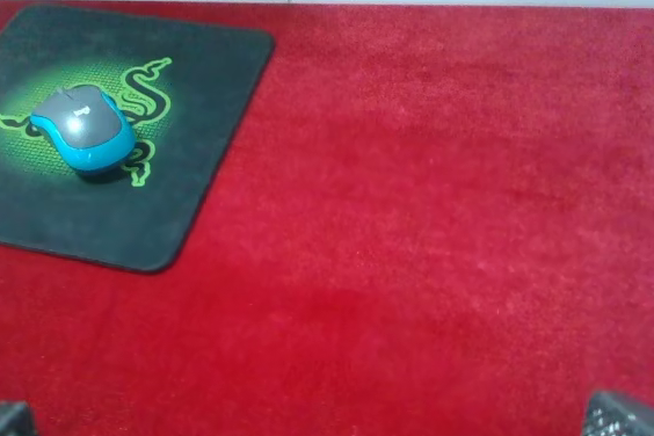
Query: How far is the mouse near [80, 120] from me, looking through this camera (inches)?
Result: 19.8in
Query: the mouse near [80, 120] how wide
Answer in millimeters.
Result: 73mm
